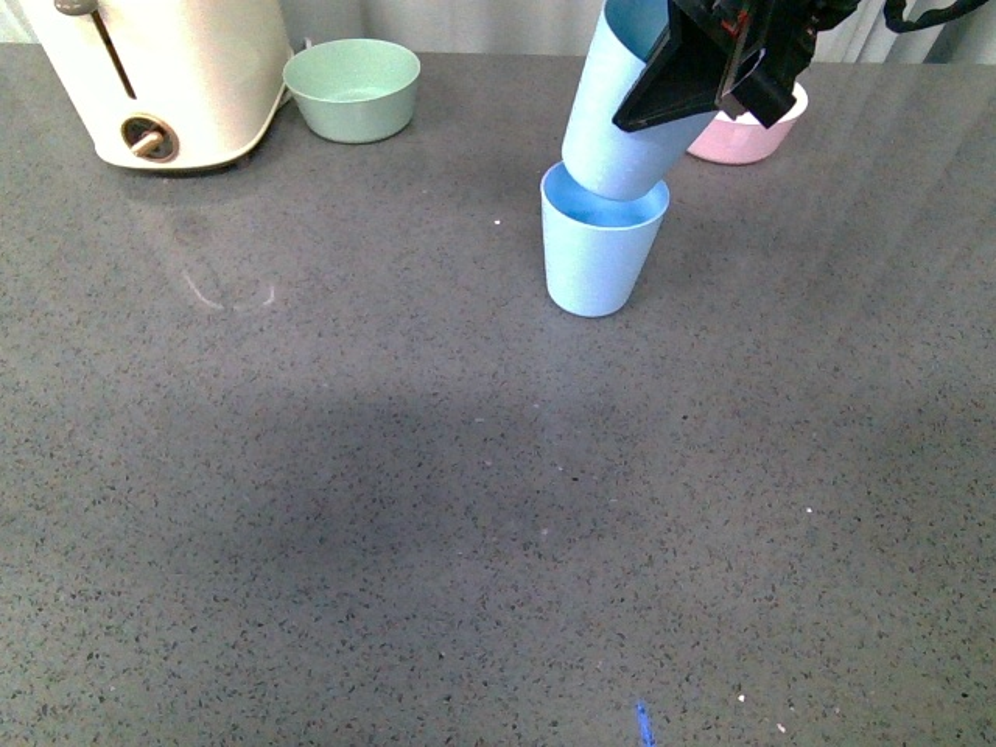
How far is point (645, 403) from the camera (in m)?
0.374
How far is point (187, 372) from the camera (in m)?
0.384
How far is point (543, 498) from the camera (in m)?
0.331
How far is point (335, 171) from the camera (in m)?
0.526
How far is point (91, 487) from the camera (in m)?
0.332
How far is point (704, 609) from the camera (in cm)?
29.8
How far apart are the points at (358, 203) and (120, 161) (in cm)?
19.8
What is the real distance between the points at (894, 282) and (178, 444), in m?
0.504
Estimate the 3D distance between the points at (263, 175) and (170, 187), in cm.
7.4
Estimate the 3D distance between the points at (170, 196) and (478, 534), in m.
0.388
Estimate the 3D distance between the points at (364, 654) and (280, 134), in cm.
47.0
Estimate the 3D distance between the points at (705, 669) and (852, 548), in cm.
10.8
